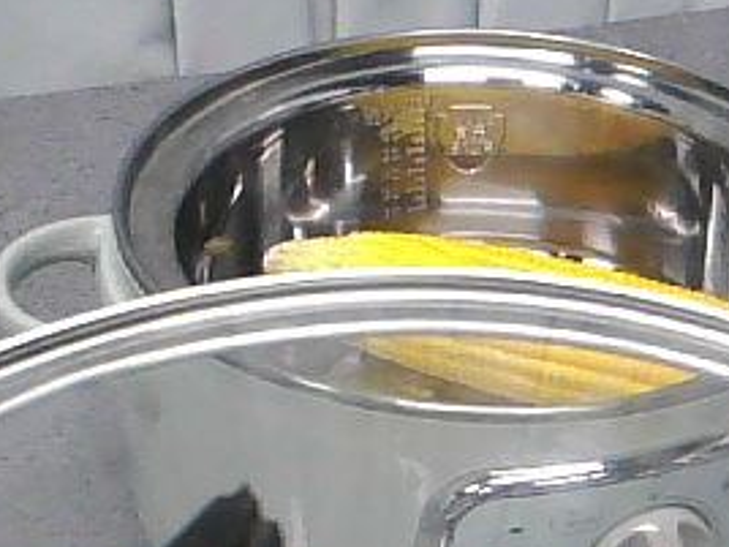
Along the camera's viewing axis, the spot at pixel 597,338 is eight inches out.
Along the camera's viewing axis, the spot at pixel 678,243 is nineteen inches out.
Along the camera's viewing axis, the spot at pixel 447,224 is twenty-one inches out.
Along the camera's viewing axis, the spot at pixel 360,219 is twenty inches out.
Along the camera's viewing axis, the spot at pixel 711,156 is nineteen inches out.
